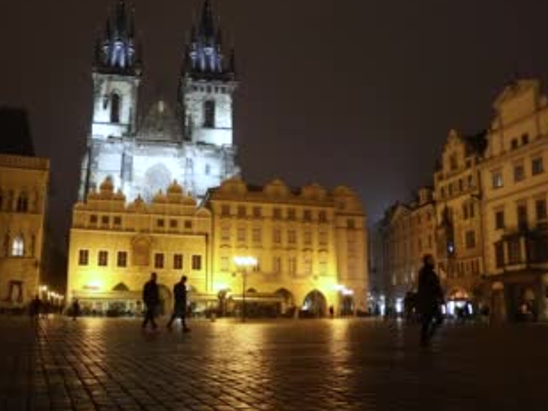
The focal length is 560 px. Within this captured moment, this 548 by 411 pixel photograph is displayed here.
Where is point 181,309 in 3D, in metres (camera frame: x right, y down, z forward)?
(-2.64, 2.96, 15.75)

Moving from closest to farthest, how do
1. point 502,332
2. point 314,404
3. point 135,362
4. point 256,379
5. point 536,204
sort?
point 314,404 < point 256,379 < point 135,362 < point 502,332 < point 536,204

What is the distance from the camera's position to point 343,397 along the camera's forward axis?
16.8 ft

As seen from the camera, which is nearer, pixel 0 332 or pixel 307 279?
pixel 0 332

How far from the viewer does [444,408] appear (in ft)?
15.4

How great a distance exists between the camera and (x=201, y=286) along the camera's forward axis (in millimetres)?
50779

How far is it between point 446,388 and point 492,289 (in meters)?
40.1

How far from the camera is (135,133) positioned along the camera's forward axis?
7207 cm

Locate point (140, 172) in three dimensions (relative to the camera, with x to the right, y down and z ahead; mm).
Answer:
(-16864, -4162, 69884)

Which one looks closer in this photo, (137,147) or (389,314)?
(389,314)

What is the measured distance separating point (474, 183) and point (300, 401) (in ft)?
150

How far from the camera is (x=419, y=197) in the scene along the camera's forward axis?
62.1 metres

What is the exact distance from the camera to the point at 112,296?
154 feet

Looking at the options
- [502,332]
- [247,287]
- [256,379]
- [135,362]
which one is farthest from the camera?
[247,287]

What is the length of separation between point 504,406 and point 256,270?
48.7 m

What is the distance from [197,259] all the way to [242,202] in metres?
7.30

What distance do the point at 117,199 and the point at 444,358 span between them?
4429 centimetres

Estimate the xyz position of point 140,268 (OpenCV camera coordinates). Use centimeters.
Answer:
(-1182, 559, 4873)

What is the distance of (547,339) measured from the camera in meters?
16.5

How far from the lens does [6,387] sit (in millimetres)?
5105

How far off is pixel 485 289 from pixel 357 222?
1879 cm

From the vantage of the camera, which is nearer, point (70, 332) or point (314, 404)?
point (314, 404)

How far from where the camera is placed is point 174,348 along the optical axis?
10.6 m
